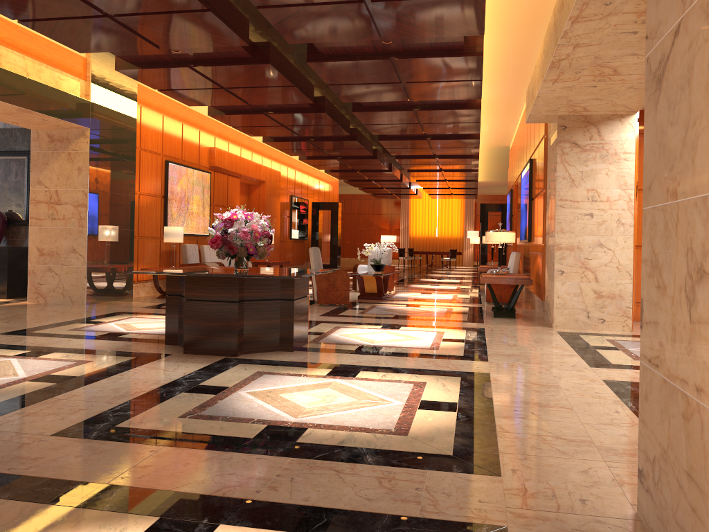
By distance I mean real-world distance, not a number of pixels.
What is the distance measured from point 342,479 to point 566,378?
109 inches

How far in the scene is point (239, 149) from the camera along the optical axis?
615 inches

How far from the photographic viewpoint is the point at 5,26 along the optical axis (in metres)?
7.89

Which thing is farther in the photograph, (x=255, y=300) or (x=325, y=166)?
(x=325, y=166)

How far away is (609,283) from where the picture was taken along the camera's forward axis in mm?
7739

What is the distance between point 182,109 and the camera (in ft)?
41.5

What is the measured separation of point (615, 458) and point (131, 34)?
20.5 ft

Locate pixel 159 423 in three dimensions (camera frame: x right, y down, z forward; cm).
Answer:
(-110, 102, 345)

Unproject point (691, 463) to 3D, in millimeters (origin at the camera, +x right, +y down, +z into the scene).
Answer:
(1004, 662, 1828)

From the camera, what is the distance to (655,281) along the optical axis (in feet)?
7.31

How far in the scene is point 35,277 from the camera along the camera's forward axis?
381 inches

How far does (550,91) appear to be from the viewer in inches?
263

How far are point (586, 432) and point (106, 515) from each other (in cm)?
251

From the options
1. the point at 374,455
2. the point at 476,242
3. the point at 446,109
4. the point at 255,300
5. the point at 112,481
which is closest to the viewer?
the point at 112,481

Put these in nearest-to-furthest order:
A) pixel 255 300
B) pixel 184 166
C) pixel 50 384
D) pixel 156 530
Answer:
pixel 156 530
pixel 50 384
pixel 255 300
pixel 184 166

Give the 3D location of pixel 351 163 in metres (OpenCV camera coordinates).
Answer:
(-0.09, -2.18, 17.11)

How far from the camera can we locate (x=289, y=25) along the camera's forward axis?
6354mm

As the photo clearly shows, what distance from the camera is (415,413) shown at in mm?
3755

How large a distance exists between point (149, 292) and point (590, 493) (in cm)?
1018

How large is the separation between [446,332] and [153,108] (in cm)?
735

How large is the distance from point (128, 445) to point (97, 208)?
7.46 m

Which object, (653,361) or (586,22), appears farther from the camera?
(586,22)

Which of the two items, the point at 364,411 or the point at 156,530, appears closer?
the point at 156,530
